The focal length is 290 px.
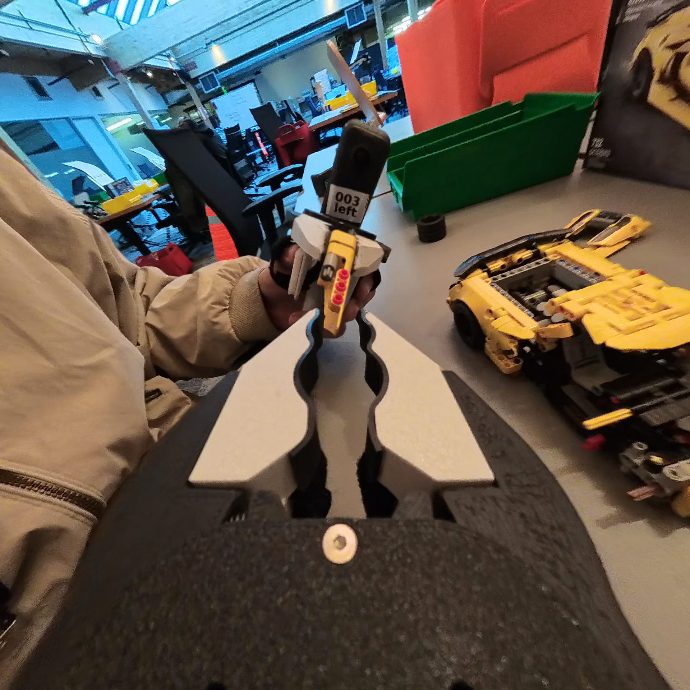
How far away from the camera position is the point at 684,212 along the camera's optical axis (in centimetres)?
32.8

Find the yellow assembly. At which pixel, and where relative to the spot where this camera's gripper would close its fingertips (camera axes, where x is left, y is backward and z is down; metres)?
(336, 291), offset (0.004, 0.005, -0.012)

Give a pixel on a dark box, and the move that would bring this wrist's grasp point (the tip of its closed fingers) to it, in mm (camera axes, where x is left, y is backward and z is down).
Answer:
(653,93), offset (-379, -203, -293)

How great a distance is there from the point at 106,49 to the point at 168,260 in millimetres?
5098

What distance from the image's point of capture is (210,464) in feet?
0.22

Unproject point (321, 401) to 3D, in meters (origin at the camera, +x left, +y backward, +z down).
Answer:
(0.023, -0.285, 0.056)

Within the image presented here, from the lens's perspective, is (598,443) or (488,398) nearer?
(598,443)

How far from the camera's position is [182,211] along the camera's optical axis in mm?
2818

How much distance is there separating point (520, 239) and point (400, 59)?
0.86 metres

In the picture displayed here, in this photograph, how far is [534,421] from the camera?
0.21m

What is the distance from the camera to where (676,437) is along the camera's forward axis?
15.4cm

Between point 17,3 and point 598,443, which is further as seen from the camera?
point 17,3

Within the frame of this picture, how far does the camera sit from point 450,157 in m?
0.45

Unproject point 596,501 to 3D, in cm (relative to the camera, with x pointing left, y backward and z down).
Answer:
(-14.6, -16.7, 9.0)

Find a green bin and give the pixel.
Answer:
(485, 168)

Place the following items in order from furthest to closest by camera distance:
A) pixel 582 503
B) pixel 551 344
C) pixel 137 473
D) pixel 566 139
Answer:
pixel 566 139
pixel 551 344
pixel 582 503
pixel 137 473

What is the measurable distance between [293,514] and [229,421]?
16.1 cm

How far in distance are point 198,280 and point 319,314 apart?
29.5cm

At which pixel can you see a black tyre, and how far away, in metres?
[432,227], 0.441 metres

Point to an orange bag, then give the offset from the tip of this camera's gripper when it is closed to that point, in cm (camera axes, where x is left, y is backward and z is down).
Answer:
(485,56), offset (-26.0, -38.2, -51.8)

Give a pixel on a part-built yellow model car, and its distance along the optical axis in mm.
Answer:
(578, 298), 189 mm

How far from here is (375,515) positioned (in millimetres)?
197

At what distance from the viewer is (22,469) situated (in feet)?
0.59
